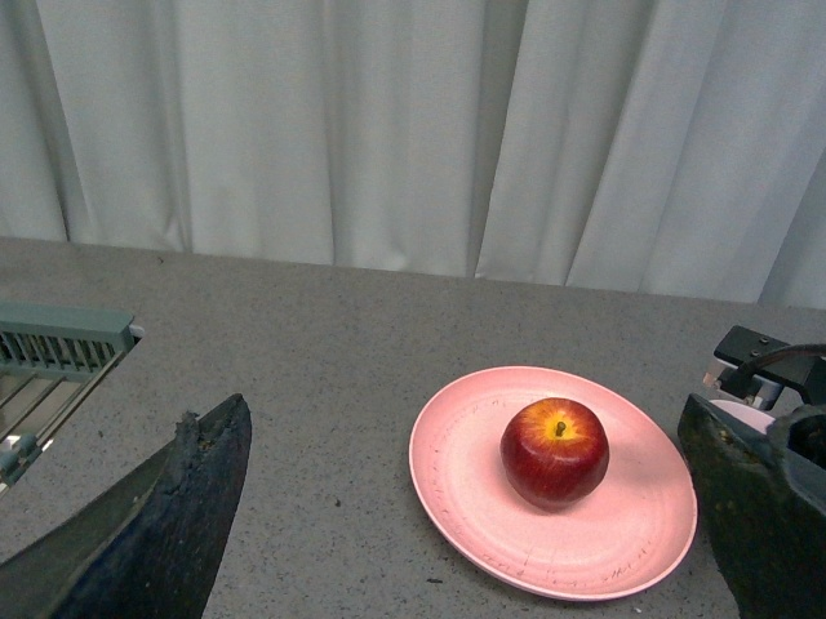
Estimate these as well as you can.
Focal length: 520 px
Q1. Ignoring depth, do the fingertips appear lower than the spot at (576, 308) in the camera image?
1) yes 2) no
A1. 1)

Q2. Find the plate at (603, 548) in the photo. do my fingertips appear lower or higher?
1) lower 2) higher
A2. 2)

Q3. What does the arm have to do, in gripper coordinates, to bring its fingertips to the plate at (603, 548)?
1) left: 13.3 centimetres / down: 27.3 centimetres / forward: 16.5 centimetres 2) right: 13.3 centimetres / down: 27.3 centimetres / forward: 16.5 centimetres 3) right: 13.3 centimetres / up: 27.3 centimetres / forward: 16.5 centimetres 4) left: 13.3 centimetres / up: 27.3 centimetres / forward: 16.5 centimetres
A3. 2)

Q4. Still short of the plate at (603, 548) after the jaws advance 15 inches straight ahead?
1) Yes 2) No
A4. 2)

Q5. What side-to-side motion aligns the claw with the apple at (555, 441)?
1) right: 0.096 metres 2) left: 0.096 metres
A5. 1)

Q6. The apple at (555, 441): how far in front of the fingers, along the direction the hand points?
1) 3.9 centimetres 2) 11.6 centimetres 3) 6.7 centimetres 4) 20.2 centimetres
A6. 4)

